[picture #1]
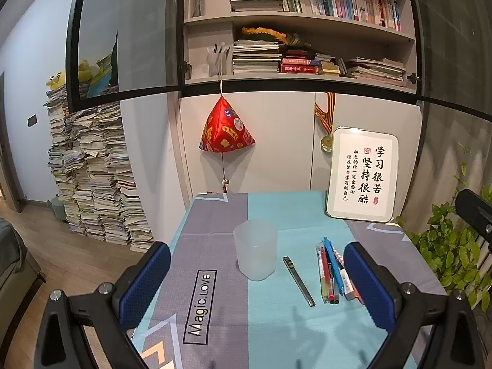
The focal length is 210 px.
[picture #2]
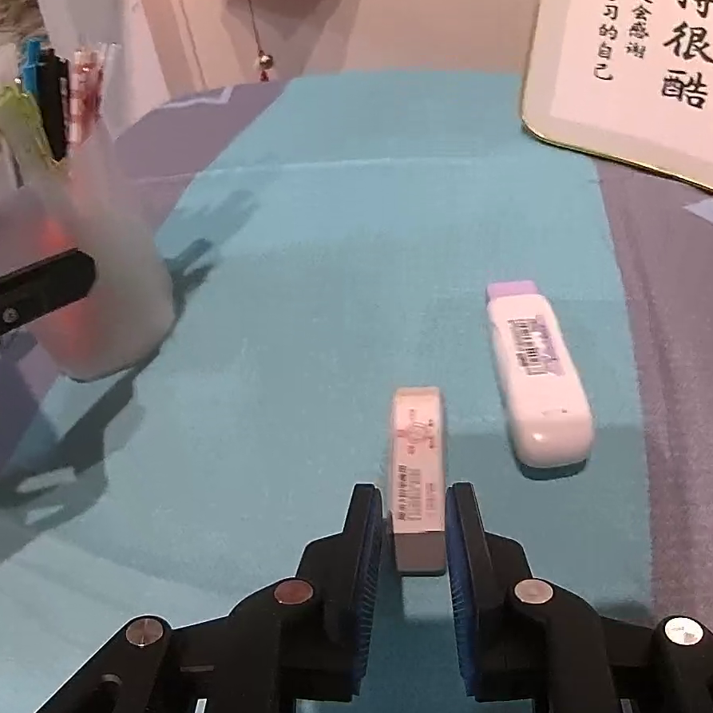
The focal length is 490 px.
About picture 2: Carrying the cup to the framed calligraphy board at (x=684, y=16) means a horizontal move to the right in the frame.
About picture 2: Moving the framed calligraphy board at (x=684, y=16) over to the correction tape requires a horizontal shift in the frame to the left.
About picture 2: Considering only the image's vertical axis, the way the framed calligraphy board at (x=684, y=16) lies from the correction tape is up.
